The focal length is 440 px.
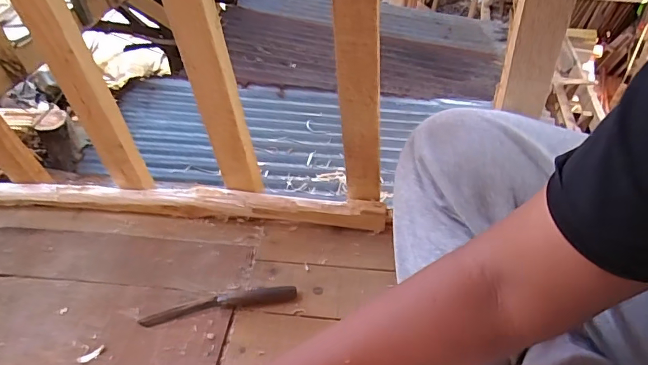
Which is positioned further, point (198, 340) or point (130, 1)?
point (130, 1)

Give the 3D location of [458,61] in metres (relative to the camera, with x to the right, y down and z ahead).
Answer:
(0.706, -0.635, 2.322)

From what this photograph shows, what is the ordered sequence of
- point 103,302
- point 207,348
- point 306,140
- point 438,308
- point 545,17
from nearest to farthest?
1. point 438,308
2. point 545,17
3. point 207,348
4. point 103,302
5. point 306,140

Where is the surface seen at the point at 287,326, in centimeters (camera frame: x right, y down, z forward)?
(-4.8, 18.9, 57.8)

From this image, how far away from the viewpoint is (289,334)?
0.57m

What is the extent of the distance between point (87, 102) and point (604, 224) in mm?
657

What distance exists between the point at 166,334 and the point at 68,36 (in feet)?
1.37

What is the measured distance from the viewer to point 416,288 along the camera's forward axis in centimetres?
36.0

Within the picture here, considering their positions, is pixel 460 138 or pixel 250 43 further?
pixel 250 43

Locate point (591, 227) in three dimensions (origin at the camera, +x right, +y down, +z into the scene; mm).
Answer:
(155, 26, 254)

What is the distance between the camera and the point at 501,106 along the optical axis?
54.7 centimetres

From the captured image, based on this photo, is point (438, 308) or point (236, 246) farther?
point (236, 246)

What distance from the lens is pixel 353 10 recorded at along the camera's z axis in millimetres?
485

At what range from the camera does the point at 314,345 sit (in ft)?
1.20

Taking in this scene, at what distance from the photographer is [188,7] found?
20.10 inches

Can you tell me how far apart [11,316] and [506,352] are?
2.135ft

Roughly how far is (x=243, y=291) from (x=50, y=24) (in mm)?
433

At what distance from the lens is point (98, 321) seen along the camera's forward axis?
23.85 inches

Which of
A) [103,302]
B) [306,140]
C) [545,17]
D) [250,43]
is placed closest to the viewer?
[545,17]

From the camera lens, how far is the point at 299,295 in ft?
2.01

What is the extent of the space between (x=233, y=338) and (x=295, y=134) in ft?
4.01

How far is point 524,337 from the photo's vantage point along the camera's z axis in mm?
334

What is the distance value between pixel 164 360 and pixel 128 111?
4.682 ft
